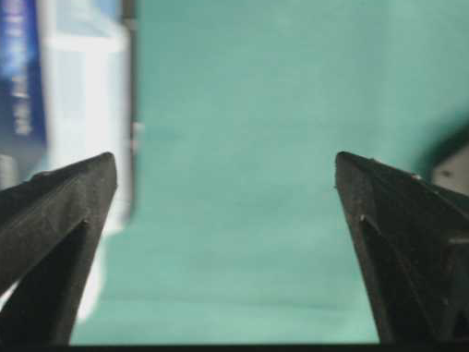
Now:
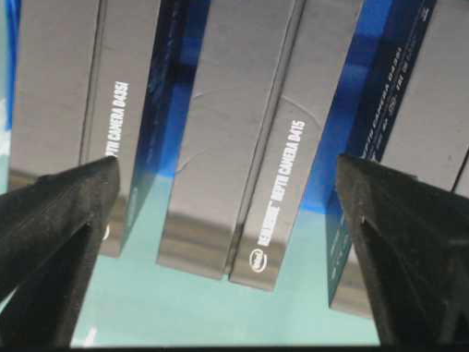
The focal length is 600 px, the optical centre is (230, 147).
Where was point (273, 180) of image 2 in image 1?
out of view
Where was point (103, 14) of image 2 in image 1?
out of view
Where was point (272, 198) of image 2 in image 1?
out of view
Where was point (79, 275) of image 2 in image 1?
on the gripper
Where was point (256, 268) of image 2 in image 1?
out of view
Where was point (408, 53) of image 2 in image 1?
out of view
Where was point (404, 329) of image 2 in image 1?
on the gripper
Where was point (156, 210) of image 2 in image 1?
out of view
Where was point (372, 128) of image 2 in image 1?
out of view
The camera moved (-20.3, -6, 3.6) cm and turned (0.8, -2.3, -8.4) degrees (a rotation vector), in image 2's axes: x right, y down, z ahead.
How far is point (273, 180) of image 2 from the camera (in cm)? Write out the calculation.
Match in image 1: out of view, so can't triangulate
Depth ≈ 24.6 cm
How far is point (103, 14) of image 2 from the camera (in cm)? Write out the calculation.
Match in image 1: out of view, so can't triangulate
Depth ≈ 23.0 cm
